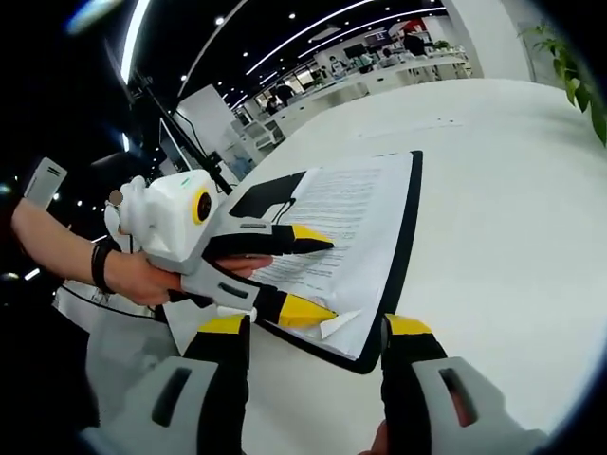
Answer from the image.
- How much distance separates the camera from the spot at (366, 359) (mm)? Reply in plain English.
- The spot at (366, 359) has a depth from the camera of 129 mm.
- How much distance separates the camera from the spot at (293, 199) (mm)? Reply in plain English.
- The spot at (293, 199) has a depth from the camera of 354 mm.
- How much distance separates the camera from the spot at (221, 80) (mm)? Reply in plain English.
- The spot at (221, 80) has a depth from the camera of 3804 mm.
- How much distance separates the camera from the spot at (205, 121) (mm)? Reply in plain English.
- The spot at (205, 121) has a depth from the camera of 3527 mm.
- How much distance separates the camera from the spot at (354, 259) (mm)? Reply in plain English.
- The spot at (354, 259) has a depth from the camera of 195 mm.
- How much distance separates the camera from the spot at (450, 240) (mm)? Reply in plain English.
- The spot at (450, 240) has a depth from the camera of 158 mm.
